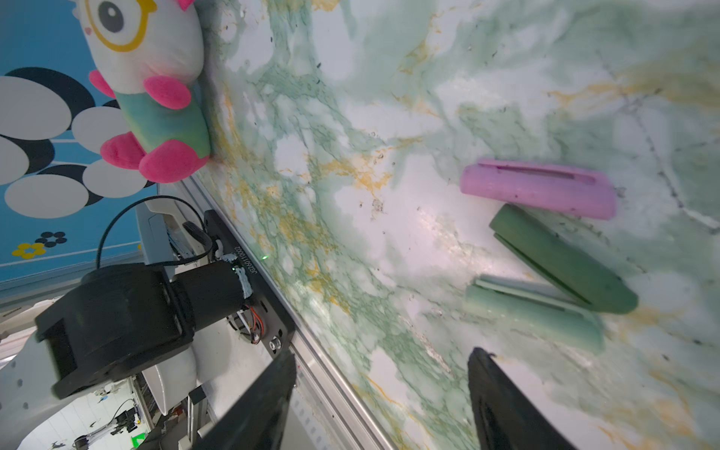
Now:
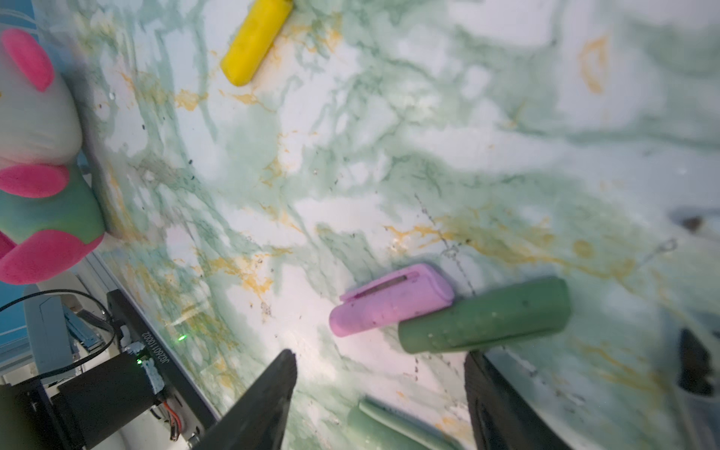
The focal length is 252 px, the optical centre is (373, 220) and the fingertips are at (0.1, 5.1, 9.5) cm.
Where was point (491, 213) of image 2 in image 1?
[699, 53]
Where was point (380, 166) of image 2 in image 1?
[556, 26]
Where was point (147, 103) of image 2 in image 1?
[279, 13]
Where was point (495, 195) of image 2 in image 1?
[709, 30]
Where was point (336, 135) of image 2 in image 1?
[504, 2]
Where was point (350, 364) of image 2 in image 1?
[468, 250]
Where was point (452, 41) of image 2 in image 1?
out of view
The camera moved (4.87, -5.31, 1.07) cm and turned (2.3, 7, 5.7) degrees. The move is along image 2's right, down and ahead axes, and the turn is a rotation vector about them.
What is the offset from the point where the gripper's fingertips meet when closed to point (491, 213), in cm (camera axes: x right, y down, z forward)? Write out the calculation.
Match in image 1: (699, 53)
Lens distortion: small
With the camera's turn undone = (699, 53) rotated by (-2.3, -7, -5.7) degrees = (607, 62)
Disparity in y = 62 - 213 = -151 px
Pixels from centre = 62 - 220 = -158 px
Depth = (focal length · move down - pixels from centre · move ahead) / disparity = (252 · (-5.31) - (-158) · 1.07) / (-151) = (-1338.12 - (-169.06)) / (-151) = -1169.06 / (-151) = 7.7 cm
Right of the camera = (x - centre x) · depth / focal length = (491 - 373) · 7.7 / 252 = 3.6 cm
Down from the camera = (y - centre y) · depth / focal length = (213 - 220) · 7.7 / 252 = -0.2 cm
Offset = (right, down, depth) - fingertips = (3.6, -0.2, 7.7) - (0.1, 5.1, 9.5) = (3.5, -5.3, -1.8) cm
Is that point where the fingertips would close? no
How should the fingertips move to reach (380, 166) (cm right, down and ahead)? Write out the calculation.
Match in image 1: (556, 26)
Lens distortion: small
With the camera's turn undone = (556, 26) rotated by (-2.3, -7, -5.7) degrees = (491, 40)
Disparity in y = 40 - 166 = -126 px
Pixels from centre = 40 - 220 = -180 px
Depth = (focal length · move down - pixels from centre · move ahead) / disparity = (252 · (-5.31) - (-180) · 1.07) / (-126) = (-1338.12 - (-192.6)) / (-126) = -1145.52 / (-126) = 9.1 cm
Right of the camera ≈ 0.2 cm
Down from the camera ≈ -1.8 cm
Offset = (right, down, depth) - fingertips = (0.2, -1.8, 9.1) - (0.1, 5.1, 9.5) = (0.1, -6.9, -0.4) cm
Is that point where the fingertips would close? no
